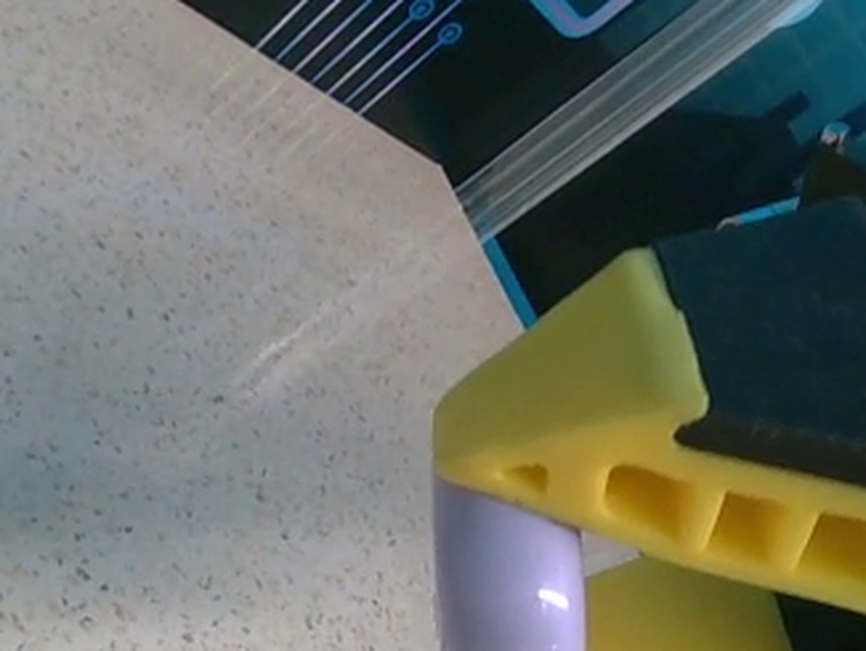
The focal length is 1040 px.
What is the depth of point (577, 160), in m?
0.839
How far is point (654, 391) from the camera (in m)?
0.121
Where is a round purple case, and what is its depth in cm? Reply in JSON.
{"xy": [506, 609], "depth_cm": 13.7}
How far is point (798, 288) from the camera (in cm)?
13.4
